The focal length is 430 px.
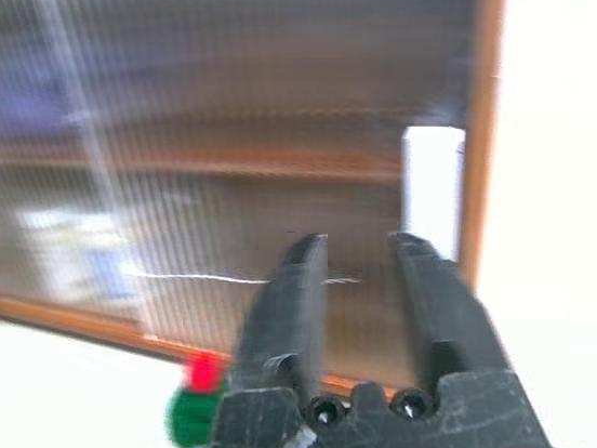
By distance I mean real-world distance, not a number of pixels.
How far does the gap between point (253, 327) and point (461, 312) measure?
0.039 meters

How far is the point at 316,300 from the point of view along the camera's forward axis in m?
0.094

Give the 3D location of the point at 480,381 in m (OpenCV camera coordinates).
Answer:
(0.026, 0.023, 0.061)

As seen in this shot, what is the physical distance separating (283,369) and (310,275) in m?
0.026

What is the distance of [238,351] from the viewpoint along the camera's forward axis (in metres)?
0.079

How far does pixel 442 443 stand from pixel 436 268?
0.041 meters

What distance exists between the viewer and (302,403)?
7.1 centimetres

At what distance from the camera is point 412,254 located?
9.3 centimetres

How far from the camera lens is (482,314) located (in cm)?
7.7

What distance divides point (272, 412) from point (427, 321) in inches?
1.28

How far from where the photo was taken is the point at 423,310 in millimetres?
78

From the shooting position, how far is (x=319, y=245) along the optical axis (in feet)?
0.371

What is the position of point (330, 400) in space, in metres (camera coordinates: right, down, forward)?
(0.005, 0.025, 0.060)

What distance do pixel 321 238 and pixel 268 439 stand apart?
67mm

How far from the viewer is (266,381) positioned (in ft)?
0.231

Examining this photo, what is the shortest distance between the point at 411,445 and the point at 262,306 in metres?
0.041

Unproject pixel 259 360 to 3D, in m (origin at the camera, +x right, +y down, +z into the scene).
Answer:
(-0.007, 0.024, 0.075)

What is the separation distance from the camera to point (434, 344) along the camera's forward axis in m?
0.072
